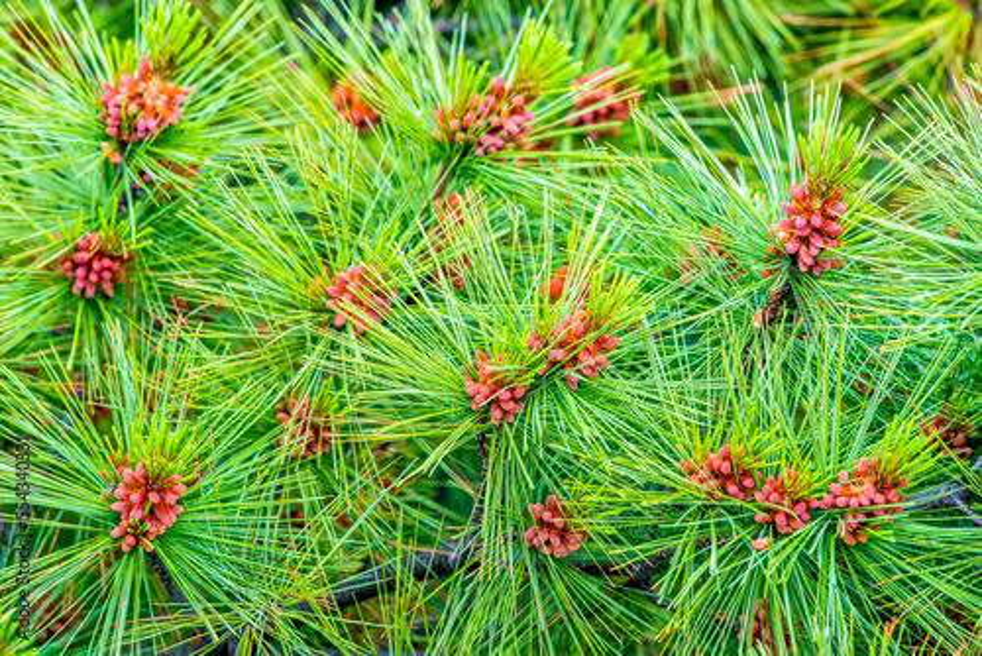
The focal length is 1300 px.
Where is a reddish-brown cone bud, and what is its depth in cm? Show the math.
Position in the image: (488, 120)
Edges: (433, 134), (529, 110)
Size in pixels = sqrt((529 - 433)^2 + (134 - 110)^2) = 99 px
Physical size: about 3.5 cm
Depth = focal length * physical size / size in pixels = 1300 * 3.5 / 99 = 46.0 cm
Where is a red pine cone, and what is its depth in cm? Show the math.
Position in the image: (140, 107)
Edges: (103, 144), (169, 83)
Size in pixels = sqrt((169 - 103)^2 + (144 - 83)^2) = 90 px
Physical size: about 3.1 cm
Depth = focal length * physical size / size in pixels = 1300 * 3.1 / 90 = 44.8 cm
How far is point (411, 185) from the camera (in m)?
0.46
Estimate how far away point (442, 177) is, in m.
0.46
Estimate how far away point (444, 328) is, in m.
0.40
